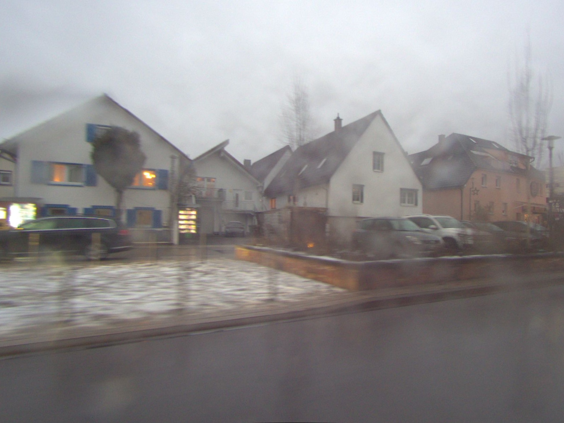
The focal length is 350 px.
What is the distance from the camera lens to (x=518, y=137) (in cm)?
1038

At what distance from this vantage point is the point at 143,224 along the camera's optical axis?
806 inches

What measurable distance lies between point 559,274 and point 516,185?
114ft

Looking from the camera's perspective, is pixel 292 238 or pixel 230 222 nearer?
pixel 292 238

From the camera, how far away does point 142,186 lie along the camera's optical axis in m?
20.4

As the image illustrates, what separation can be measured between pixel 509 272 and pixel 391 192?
18.1m

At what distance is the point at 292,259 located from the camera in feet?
28.0

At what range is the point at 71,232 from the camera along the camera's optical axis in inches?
448

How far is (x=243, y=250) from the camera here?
38.7 ft

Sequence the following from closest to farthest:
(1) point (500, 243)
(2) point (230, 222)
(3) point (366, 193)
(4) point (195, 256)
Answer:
(1) point (500, 243), (4) point (195, 256), (3) point (366, 193), (2) point (230, 222)

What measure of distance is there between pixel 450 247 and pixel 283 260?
4231 millimetres

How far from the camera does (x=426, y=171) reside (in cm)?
3839

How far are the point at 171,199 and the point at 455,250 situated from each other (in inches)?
646

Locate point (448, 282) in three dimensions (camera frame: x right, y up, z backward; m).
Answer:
(3.49, -1.43, -7.10)

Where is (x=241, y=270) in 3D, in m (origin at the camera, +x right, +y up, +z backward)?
(-0.99, -1.40, -8.57)

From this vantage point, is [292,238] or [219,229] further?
[219,229]

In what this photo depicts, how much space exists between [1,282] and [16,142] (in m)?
14.4

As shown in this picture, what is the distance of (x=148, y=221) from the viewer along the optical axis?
67.7ft

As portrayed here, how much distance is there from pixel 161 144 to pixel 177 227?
16.3 feet

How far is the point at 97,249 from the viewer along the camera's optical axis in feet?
32.0

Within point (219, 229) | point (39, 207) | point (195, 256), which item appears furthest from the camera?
point (219, 229)

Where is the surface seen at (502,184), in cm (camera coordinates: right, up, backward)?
(2325, 274, -3566)

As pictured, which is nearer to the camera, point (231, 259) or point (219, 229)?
point (231, 259)
